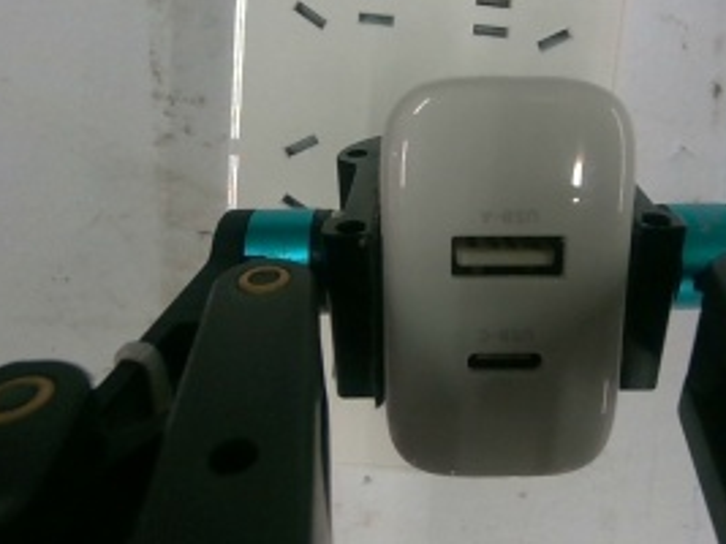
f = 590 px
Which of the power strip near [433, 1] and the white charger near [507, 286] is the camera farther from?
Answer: The power strip
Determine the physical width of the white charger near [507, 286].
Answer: 3.2 cm
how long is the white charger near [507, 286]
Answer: 5.6 cm
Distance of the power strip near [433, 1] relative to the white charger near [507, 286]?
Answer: 7.8 cm
